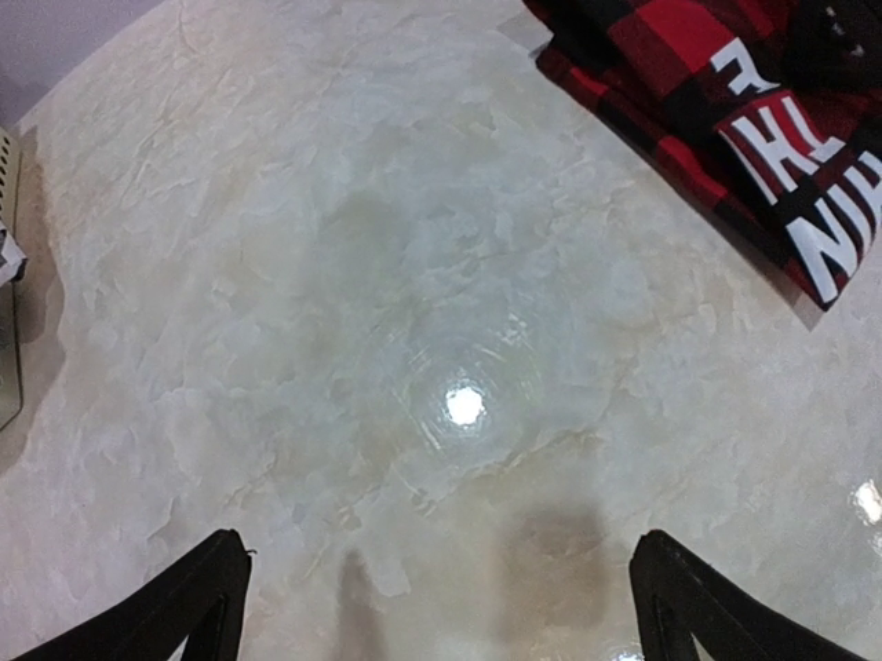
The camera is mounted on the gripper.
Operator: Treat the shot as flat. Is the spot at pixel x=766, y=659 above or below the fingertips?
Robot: below
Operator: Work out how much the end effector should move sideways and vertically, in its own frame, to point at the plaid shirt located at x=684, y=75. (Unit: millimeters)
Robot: right by 103 / up by 115
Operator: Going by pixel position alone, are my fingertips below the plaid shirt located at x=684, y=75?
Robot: yes
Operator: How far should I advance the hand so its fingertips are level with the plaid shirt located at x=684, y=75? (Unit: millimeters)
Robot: 128
